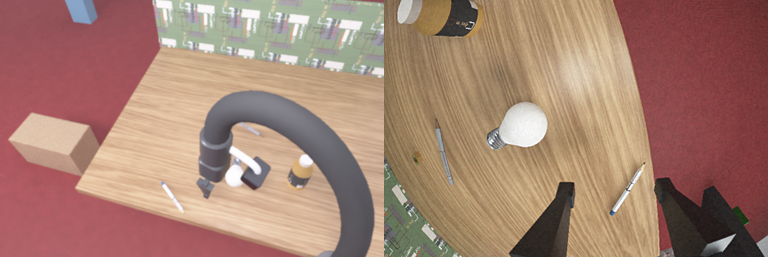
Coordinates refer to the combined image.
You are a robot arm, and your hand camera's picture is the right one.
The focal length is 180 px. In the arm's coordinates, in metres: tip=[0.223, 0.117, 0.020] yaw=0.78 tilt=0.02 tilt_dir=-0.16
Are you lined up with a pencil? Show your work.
Pencil: pixel (628, 189)
Spot straight below the gripper: (604, 126)
Error right in the picture ~ 0.037 m
Error up in the picture ~ -0.102 m
Picture right, in the arm's axes = (cos(yaw), sin(yaw)) = (cos(0.78), sin(0.78)) = (0.711, 0.703)
Picture up, in the arm's axes = (-sin(yaw), cos(yaw)) = (-0.703, 0.711)
Move = error right * picture right + error up * picture up = 0.037 * (0.711, 0.703) + (-0.102) * (-0.703, 0.711) = (0.098, -0.047) m
Target = tip + move = (0.223, 0.117) + (0.098, -0.047) = (0.321, 0.070) m
Length of the move = sqrt(0.098**2 + (-0.047)**2) = 0.109 m
Lined up (within 0.02 m)? 0.109 >= 0.02, so no
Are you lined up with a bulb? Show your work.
Bulb: pixel (520, 126)
Spot straight below the gripper: (604, 126)
Error right in the picture ~ -0.091 m
Error up in the picture ~ 0.023 m
Picture right, in the arm's axes = (cos(yaw), sin(yaw)) = (cos(0.78), sin(0.78)) = (0.711, 0.703)
Picture up, in the arm's axes = (-sin(yaw), cos(yaw)) = (-0.703, 0.711)
Move = error right * picture right + error up * picture up = -0.091 * (0.711, 0.703) + 0.023 * (-0.703, 0.711) = (-0.081, -0.048) m
Target = tip + move = (0.223, 0.117) + (-0.081, -0.048) = (0.142, 0.069) m
Length of the move = sqrt((-0.081)**2 + (-0.048)**2) = 0.094 m
Lined up (within 0.02 m)? 0.094 >= 0.02, so no
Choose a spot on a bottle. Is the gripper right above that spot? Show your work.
Bottle: pixel (441, 14)
Spot straight below the gripper: (604, 126)
Error right in the picture ~ -0.160 m
Error up in the picture ~ 0.153 m
Picture right, in the arm's axes = (cos(yaw), sin(yaw)) = (cos(0.78), sin(0.78)) = (0.711, 0.703)
Picture up, in the arm's axes = (-sin(yaw), cos(yaw)) = (-0.703, 0.711)
Move = error right * picture right + error up * picture up = -0.160 * (0.711, 0.703) + 0.153 * (-0.703, 0.711) = (-0.221, -0.004) m
Target = tip + move = (0.223, 0.117) + (-0.221, -0.004) = (0.002, 0.113) m
Length of the move = sqrt((-0.221)**2 + (-0.004)**2) = 0.221 m
Lined up (within 0.02 m)? 0.221 >= 0.02, so no
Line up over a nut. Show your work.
Nut: pixel (418, 157)
Spot straight below the gripper: (604, 126)
Error right in the picture ~ -0.390 m
Error up in the picture ~ -0.056 m
Picture right, in the arm's axes = (cos(yaw), sin(yaw)) = (cos(0.78), sin(0.78)) = (0.711, 0.703)
Picture up, in the arm's axes = (-sin(yaw), cos(yaw)) = (-0.703, 0.711)
Move = error right * picture right + error up * picture up = -0.390 * (0.711, 0.703) + (-0.056) * (-0.703, 0.711) = (-0.238, -0.314) m
Target = tip + move = (0.223, 0.117) + (-0.238, -0.314) = (-0.015, -0.197) m
Length of the move = sqrt((-0.238)**2 + (-0.314)**2) = 0.394 m
Lined up to begin with (within 0.02 m)? 0.394 >= 0.02, so no
